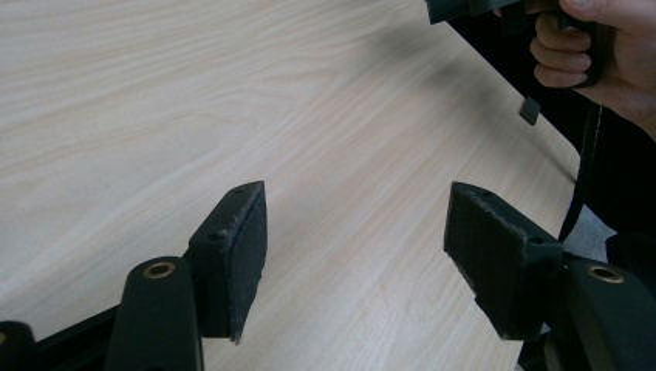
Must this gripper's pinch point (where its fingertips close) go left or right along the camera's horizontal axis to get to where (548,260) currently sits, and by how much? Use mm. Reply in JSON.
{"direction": "right", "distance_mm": 36}

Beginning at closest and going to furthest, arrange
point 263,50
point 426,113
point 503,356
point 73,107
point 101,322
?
1. point 101,322
2. point 73,107
3. point 503,356
4. point 263,50
5. point 426,113

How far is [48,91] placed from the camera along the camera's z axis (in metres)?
0.177

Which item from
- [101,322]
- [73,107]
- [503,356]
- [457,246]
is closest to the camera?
[101,322]

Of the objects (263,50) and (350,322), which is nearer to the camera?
(350,322)

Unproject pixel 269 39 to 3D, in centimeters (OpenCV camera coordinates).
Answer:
(-4.6, -11.6, 26.5)

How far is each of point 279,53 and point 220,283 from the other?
22.8cm

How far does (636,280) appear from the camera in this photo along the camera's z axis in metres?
0.062

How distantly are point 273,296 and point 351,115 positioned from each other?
0.150m

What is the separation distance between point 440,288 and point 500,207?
155 mm

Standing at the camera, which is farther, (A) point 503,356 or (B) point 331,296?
(A) point 503,356

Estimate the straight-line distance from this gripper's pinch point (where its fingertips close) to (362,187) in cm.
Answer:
12.2

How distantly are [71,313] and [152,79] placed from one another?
0.447 ft

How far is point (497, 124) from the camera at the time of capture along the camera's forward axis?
0.345 meters

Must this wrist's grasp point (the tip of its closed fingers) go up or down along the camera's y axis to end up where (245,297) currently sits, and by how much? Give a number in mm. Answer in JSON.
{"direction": "down", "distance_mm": 20}

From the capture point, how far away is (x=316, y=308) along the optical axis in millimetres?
182

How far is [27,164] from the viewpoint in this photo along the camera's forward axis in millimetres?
158

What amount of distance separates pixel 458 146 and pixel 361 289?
17.2 cm

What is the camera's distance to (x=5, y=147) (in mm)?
158

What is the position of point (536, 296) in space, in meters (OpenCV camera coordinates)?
(0.044, 0.024, 0.071)

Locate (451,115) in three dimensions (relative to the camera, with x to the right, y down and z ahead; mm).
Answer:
(117, -67, 319)

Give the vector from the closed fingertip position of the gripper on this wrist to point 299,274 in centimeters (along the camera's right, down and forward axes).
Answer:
(-2.6, 4.2, 7.4)

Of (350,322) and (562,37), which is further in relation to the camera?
(562,37)

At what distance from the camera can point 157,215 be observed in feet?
0.561

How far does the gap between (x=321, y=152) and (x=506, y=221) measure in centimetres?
16.7

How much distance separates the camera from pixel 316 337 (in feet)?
0.576

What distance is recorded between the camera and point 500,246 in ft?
0.251
